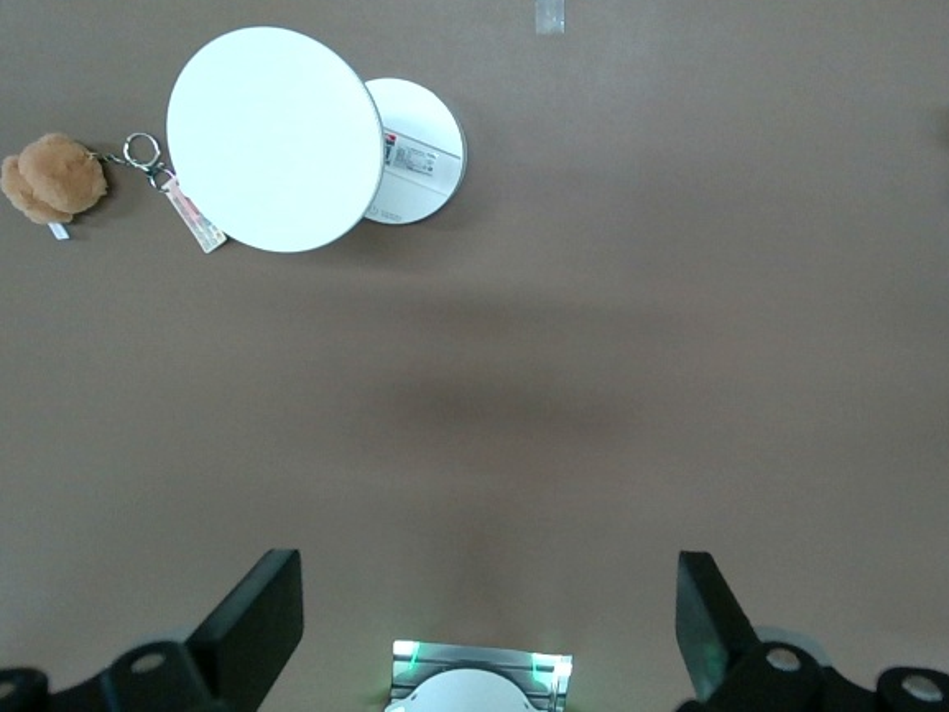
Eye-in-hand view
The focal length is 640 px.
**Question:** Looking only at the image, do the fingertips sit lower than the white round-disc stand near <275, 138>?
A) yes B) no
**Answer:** A) yes

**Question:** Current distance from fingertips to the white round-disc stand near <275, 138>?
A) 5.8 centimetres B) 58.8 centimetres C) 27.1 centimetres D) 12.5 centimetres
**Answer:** C) 27.1 centimetres

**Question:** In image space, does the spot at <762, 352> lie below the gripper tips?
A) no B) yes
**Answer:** A) no

